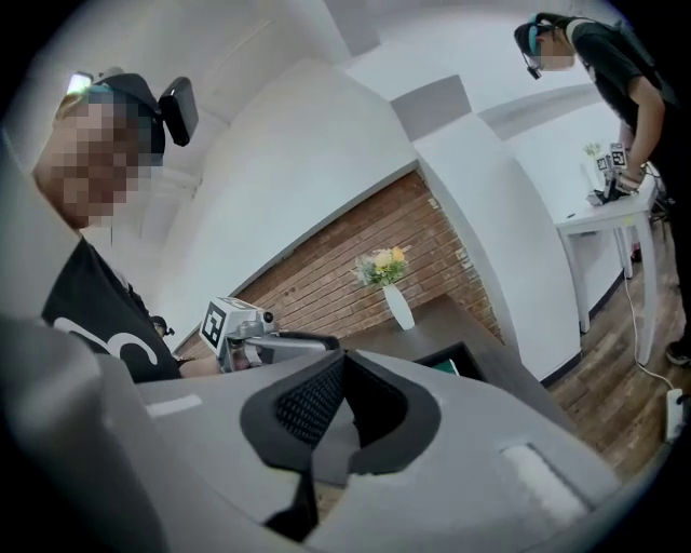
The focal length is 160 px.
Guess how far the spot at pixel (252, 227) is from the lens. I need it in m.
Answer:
1.021 metres
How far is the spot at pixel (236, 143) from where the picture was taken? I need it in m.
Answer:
1.064 metres
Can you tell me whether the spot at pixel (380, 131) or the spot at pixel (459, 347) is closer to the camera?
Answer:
the spot at pixel (459, 347)
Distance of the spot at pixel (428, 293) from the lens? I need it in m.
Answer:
0.817 metres
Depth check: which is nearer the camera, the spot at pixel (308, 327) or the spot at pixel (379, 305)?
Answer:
the spot at pixel (379, 305)
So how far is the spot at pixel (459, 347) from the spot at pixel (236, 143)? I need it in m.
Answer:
1.937 metres
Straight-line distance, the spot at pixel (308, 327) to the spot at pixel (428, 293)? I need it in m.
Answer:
0.805 metres
